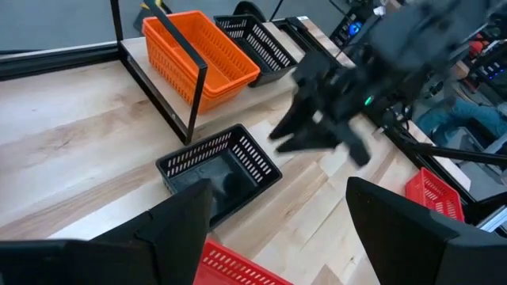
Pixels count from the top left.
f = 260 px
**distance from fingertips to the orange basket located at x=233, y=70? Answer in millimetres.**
361 mm.

